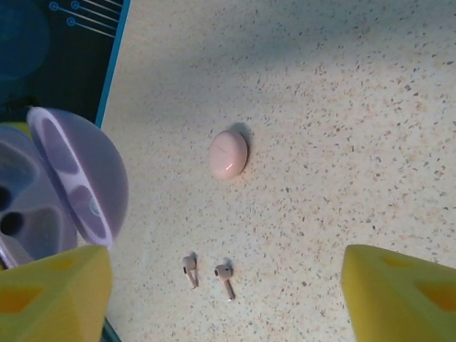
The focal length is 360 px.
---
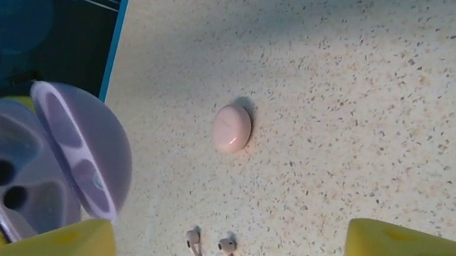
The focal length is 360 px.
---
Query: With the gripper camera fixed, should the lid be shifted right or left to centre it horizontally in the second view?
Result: right
